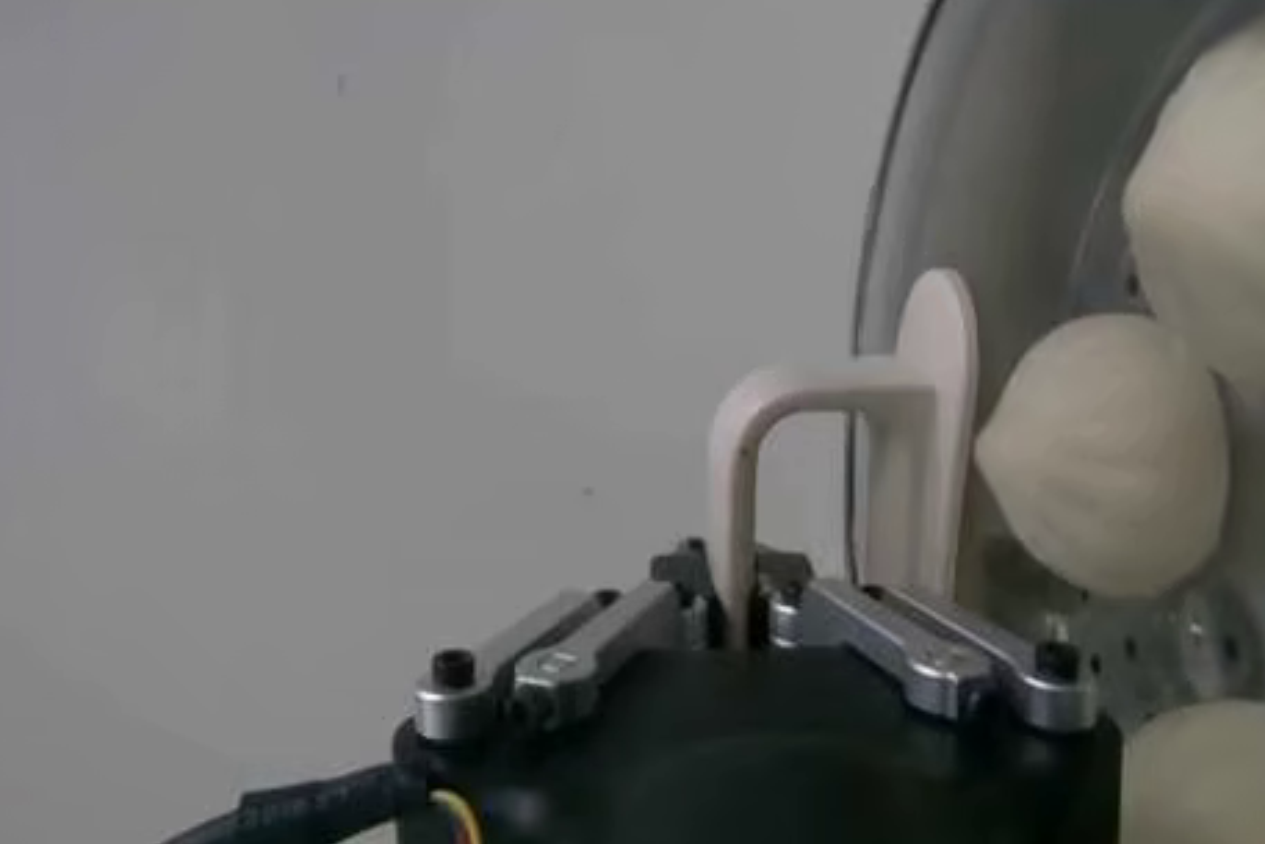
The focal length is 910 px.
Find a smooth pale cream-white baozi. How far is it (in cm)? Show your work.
Pixel: (1103, 446)
Opposite edges: (1021, 363), (1211, 552)
Apparent span = sqrt((1211 - 1021)^2 + (552 - 363)^2) = 268 px
Physical span ≈ 6.7 cm
Distance = focal length * physical span / apparent span = 910 * 6.7 / 268 = 22.8 cm
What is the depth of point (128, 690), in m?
0.536
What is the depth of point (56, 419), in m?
0.509
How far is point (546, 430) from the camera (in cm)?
52.2
